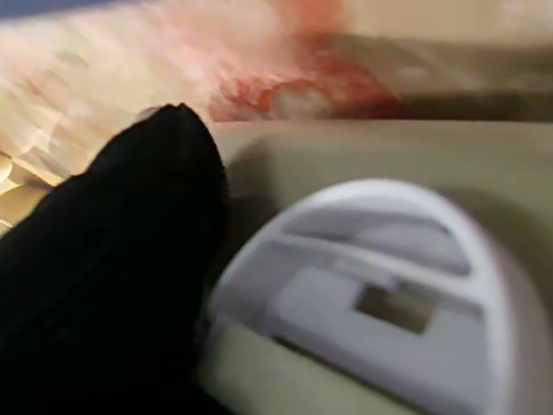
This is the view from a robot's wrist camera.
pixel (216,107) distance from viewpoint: 205 mm
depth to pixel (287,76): 165 mm
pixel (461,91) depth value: 133 mm
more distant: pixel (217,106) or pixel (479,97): pixel (217,106)
